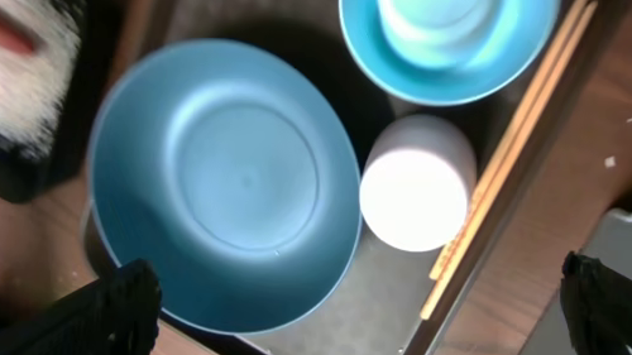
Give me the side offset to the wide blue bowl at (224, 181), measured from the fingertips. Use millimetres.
101 millimetres to the left
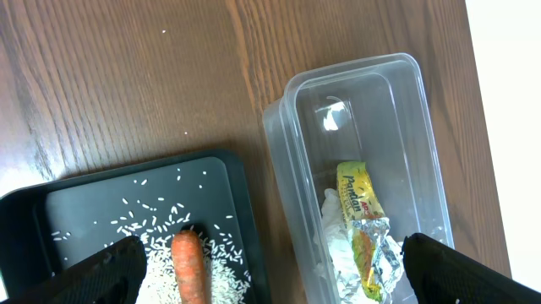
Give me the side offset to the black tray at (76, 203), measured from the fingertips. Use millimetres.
175 millimetres to the left
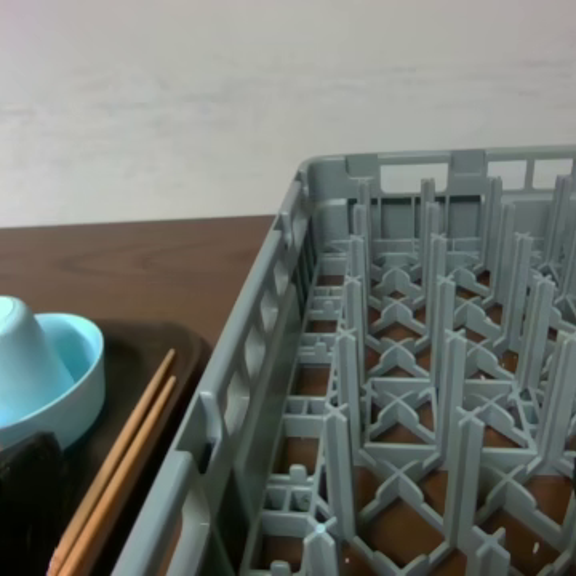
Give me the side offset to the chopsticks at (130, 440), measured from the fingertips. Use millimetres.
111 millimetres to the left
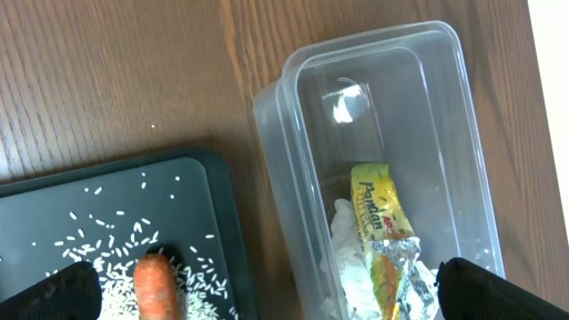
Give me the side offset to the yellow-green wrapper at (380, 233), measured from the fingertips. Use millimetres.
97 millimetres to the right
